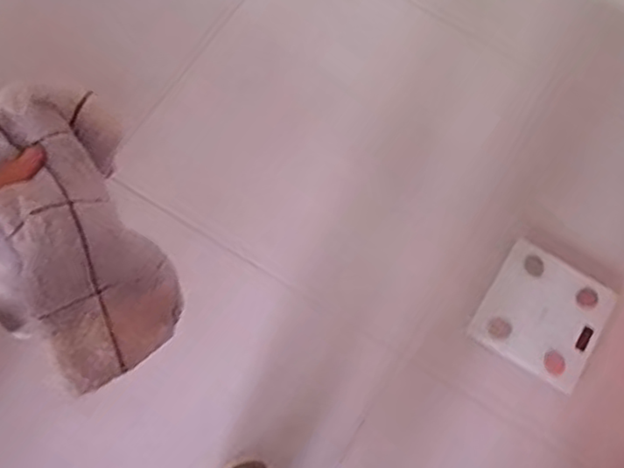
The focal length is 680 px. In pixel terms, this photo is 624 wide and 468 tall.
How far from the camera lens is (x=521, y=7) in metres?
2.023

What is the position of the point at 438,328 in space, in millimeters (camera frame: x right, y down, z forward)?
(288, 211, 1494)

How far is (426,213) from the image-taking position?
1.572 metres

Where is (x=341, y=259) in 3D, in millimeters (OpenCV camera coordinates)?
(74, 57, 1554)

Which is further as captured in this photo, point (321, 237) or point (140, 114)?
point (140, 114)

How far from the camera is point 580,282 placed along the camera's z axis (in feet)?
4.917

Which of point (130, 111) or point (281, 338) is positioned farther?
point (130, 111)

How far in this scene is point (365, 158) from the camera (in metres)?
1.619

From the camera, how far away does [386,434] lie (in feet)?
4.734

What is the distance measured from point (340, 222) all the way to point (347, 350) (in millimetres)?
291

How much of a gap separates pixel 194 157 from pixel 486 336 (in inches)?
31.71

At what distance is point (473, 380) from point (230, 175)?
2.390 ft

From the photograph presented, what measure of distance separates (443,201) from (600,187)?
40.0 cm

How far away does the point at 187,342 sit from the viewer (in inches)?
60.37

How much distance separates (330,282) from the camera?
5.076ft

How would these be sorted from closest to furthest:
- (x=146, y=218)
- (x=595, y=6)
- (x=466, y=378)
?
(x=466, y=378), (x=146, y=218), (x=595, y=6)

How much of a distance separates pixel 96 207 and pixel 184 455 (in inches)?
43.61

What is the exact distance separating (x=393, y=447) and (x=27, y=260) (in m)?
1.127

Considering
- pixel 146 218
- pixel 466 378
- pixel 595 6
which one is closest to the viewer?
pixel 466 378

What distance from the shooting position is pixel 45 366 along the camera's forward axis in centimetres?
145.3

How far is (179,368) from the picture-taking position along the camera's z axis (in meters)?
1.516

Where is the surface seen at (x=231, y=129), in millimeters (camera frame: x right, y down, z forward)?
(-190, -258, 1677)
